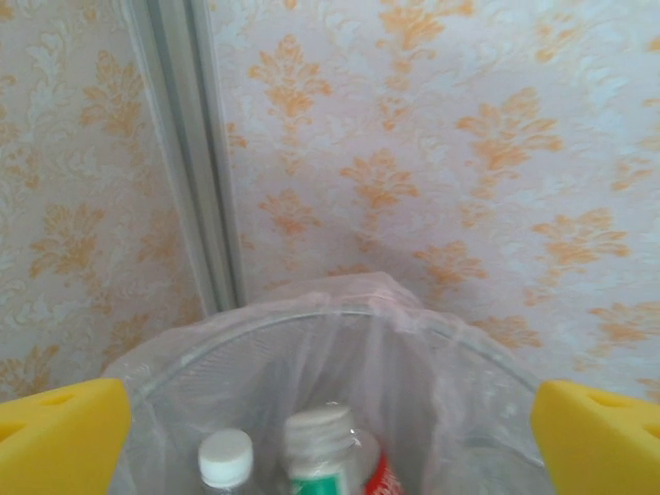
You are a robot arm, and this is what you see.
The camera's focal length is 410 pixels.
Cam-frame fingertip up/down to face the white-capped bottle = down
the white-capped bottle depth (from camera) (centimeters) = 24.8
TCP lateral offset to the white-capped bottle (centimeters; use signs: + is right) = -6.4
